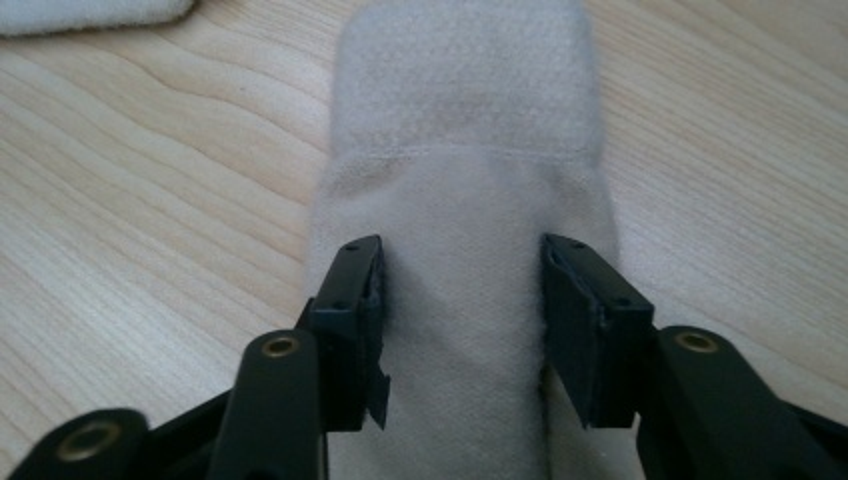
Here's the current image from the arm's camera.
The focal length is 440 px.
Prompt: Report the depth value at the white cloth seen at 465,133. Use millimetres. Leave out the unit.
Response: 124

